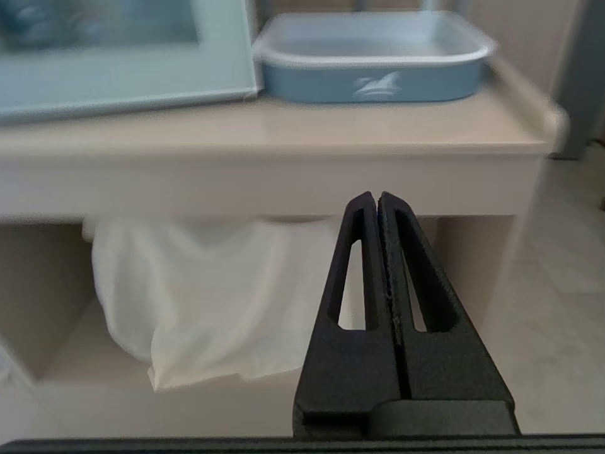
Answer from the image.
Q: Answer this for the image: pixel (x=486, y=241) closer to the camera than pixel (x=176, y=149)?
A: No.
Q: depth check: pixel (x=541, y=396) beyond pixel (x=19, y=25)?
A: Yes.
Q: Depth reading at pixel (x=583, y=221)? Tell me briefly.
A: From the lens, pixel (x=583, y=221) is about 1647 mm away.
Q: Let me check the distance from pixel (x=541, y=396) to pixel (x=583, y=221). Tell me briefly.
A: The distance of pixel (x=541, y=396) from pixel (x=583, y=221) is about 896 mm.
Q: Where along the depth axis is pixel (x=314, y=183), counting from the camera? Tell me briefly.
A: Seen from the camera, pixel (x=314, y=183) lies at a depth of 497 mm.
Q: How far is pixel (x=314, y=183) located from pixel (x=288, y=228)? Tell me briefly.
A: The real-world distance between pixel (x=314, y=183) and pixel (x=288, y=228) is approximately 176 mm.
Q: Determine whether pixel (x=288, y=228) is positioned at a distance of less than 1000 mm from the camera.
A: Yes.
